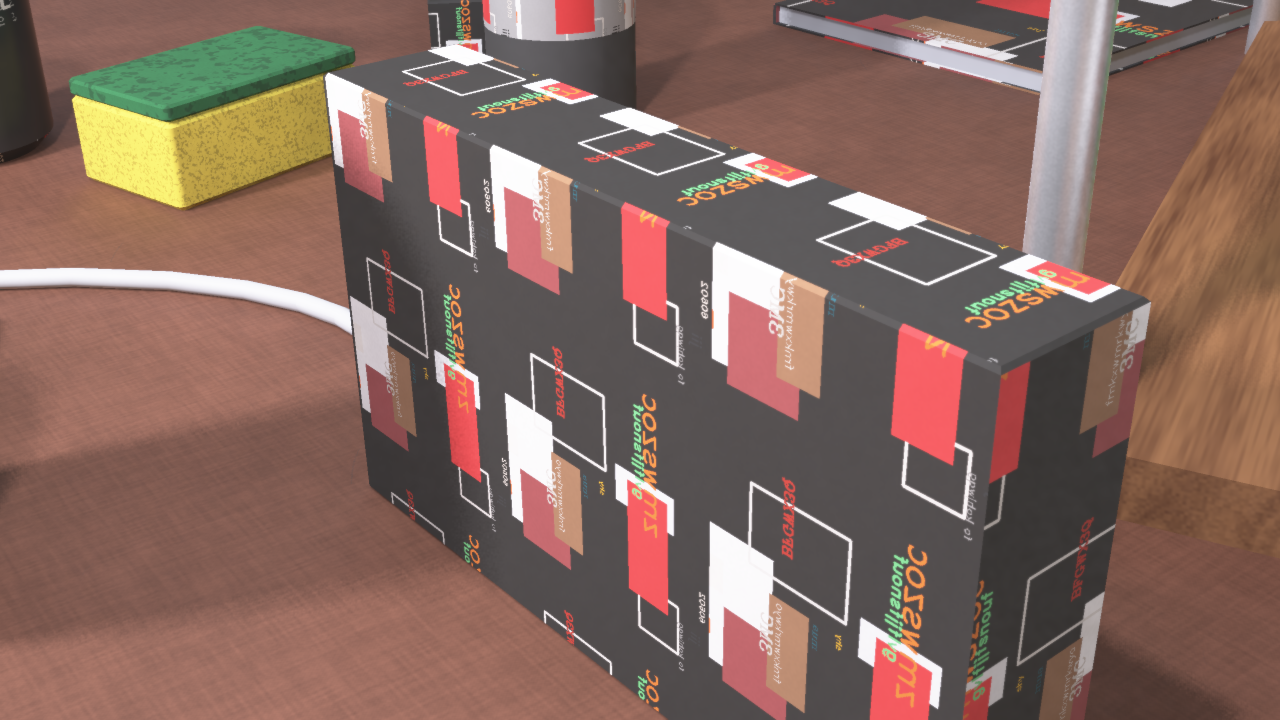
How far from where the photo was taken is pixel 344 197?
0.327 meters

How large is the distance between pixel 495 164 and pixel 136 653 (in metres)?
0.129

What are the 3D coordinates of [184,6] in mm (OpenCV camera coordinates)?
(-238, -184, 783)

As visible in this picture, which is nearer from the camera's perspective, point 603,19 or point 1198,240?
point 1198,240

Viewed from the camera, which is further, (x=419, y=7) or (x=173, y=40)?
(x=419, y=7)

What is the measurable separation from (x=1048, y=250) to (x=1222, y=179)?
0.205 m

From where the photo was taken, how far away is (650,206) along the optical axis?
248 millimetres

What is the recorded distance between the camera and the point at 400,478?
1.148ft

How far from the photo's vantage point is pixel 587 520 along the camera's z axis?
289 millimetres

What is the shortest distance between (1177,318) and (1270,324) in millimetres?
24

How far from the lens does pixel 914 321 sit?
0.208 metres

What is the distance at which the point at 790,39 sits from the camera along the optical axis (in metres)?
0.713

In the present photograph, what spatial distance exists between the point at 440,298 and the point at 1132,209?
0.300 m

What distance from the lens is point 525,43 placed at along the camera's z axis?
0.572 metres

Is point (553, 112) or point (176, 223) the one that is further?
point (176, 223)

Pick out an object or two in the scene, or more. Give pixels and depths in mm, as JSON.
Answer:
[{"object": "box", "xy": [728, 404], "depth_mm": 243}]

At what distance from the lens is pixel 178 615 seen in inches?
12.65

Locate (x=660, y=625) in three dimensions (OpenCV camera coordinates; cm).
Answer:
(0.4, 5.0, 28.1)
